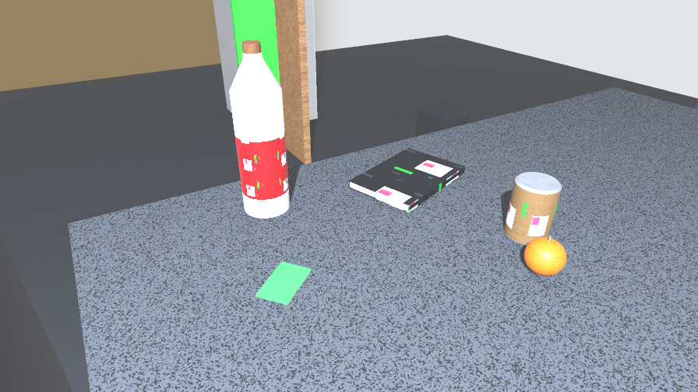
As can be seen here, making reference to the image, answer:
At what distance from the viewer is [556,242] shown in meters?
0.699

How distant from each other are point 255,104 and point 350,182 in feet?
0.939

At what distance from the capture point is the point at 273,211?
849 mm

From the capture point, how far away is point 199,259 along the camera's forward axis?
0.744 meters

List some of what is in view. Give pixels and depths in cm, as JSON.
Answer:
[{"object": "can", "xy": [532, 207], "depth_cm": 74.1}, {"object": "bottle", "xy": [259, 135], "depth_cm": 76.8}, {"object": "card", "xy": [283, 283], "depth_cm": 69.3}, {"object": "book", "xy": [407, 179], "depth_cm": 95.6}]

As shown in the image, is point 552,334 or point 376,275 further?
point 376,275

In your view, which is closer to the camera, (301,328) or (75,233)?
(301,328)

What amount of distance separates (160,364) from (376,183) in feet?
1.733

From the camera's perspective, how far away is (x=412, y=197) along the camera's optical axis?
0.889 metres

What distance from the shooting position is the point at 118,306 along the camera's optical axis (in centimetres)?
64.9

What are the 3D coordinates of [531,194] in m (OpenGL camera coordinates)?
(0.294, 0.003, -0.731)

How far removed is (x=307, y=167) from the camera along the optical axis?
1.035 m

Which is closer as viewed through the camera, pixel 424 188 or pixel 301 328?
pixel 301 328

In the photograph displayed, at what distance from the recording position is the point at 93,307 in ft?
2.122

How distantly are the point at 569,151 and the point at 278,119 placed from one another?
752 mm

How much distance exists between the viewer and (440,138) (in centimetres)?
119.0

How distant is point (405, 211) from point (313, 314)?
1.039 feet

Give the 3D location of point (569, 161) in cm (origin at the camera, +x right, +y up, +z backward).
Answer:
(52.0, 8.2, -107.3)
